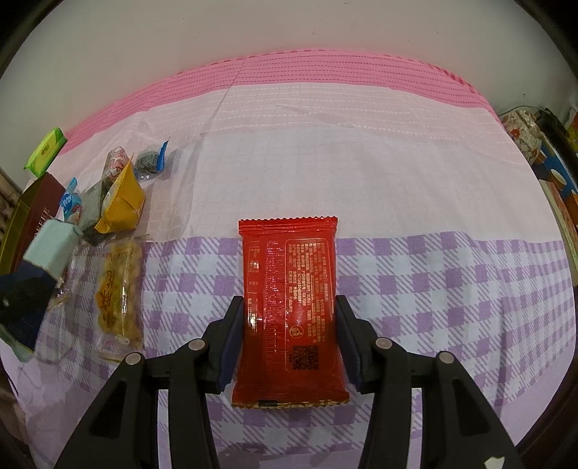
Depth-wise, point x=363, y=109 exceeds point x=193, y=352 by 136mm.
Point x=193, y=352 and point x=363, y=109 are 261mm apart.
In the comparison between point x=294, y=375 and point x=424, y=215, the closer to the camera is point x=294, y=375.
